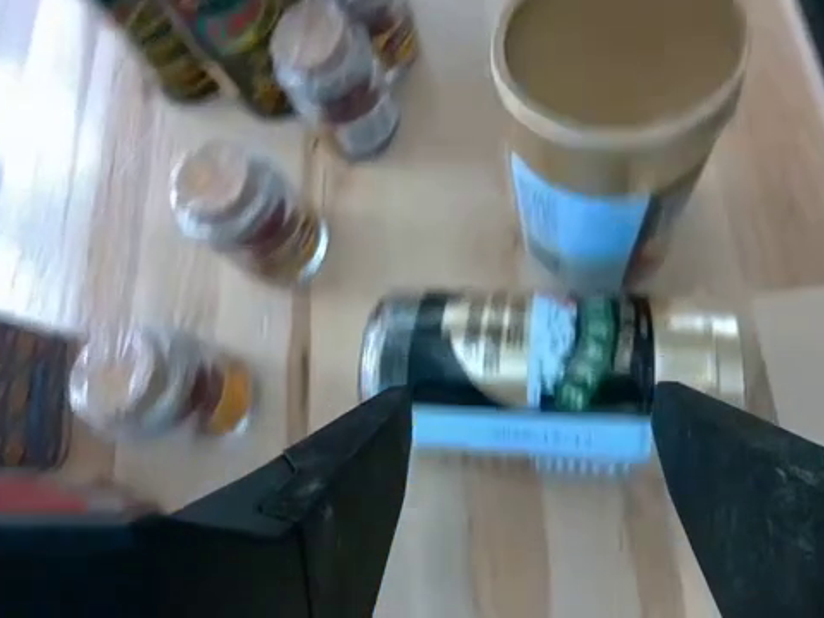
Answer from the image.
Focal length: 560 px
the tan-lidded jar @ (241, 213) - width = 4cm
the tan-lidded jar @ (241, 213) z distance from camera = 20cm
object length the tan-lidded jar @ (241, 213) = 7cm
